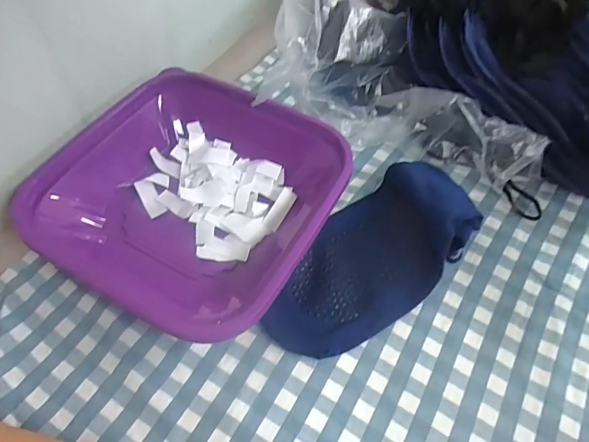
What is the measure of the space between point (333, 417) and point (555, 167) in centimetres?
24.4

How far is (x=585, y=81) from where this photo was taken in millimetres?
298

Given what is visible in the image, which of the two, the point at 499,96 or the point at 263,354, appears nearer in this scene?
the point at 263,354

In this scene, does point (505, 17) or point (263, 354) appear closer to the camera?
point (263, 354)

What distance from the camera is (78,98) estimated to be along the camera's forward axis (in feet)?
1.05

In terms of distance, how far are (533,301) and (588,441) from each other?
0.08 m

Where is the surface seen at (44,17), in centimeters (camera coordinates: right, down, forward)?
(-16.2, -13.1, 27.3)

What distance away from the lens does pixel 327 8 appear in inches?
12.45

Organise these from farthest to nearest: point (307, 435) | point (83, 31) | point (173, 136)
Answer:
point (173, 136), point (83, 31), point (307, 435)

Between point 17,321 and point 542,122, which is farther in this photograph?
point 542,122

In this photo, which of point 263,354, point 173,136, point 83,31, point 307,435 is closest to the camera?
point 307,435

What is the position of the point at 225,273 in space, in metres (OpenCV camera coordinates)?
(-0.047, 0.035, 0.289)

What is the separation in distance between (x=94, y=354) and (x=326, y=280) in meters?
0.15

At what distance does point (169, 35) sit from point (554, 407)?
0.39m

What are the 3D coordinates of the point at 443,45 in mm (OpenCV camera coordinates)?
(114, -134, 328)

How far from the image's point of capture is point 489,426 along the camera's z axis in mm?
241

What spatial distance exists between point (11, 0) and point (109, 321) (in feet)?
0.66

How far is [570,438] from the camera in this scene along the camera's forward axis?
238 millimetres

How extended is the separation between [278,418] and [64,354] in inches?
5.41

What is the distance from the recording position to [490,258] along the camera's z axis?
0.30 metres

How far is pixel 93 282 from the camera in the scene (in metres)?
0.28

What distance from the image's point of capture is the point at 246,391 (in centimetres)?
25.0

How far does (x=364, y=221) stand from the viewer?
313mm
